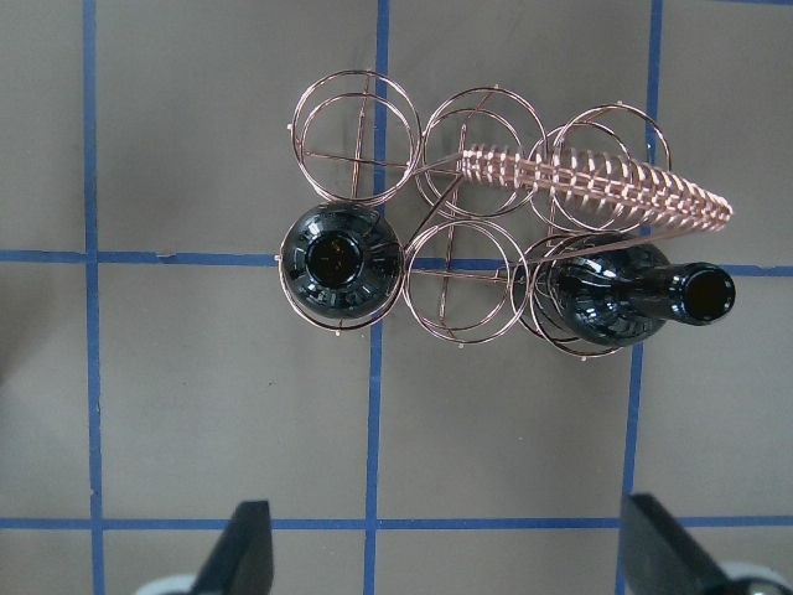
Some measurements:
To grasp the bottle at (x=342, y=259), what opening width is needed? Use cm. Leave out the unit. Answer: 7.4
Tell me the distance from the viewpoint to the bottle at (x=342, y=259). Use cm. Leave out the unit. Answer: 24.6
